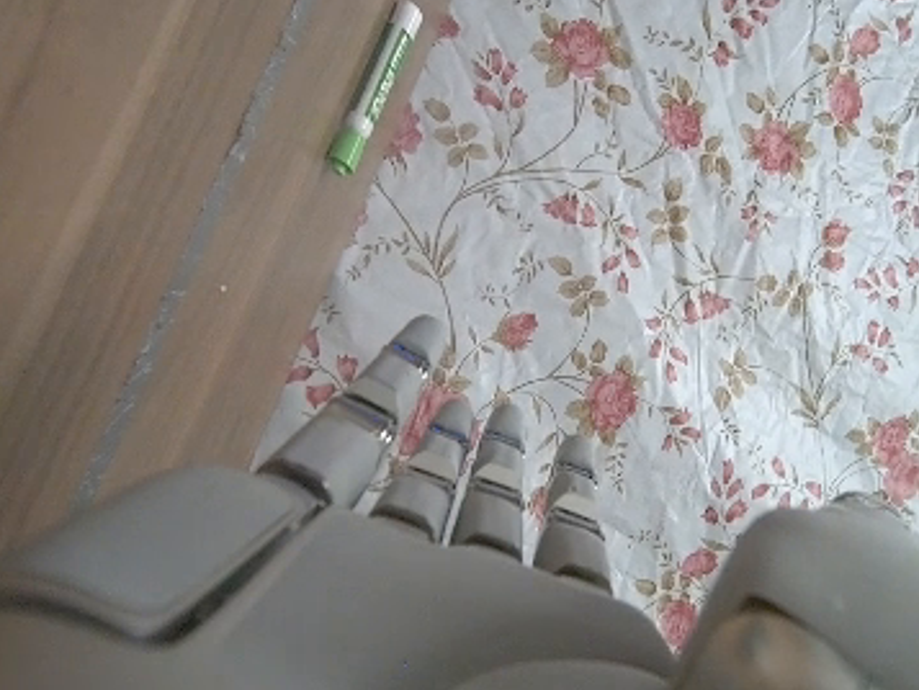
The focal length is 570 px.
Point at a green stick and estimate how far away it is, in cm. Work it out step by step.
Pixel: (374, 88)
Edge pixels: (337, 170), (412, 4)
Size in pixels = sqrt((412 - 337)**2 + (170 - 4)**2) = 182 px
True size ~ 12.7 cm
Distance = focal length * true size / size in pixels = 570 * 12.7 / 182 = 39.8 cm
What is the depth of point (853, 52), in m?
0.655
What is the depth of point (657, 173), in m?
0.605
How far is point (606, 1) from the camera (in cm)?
58.9
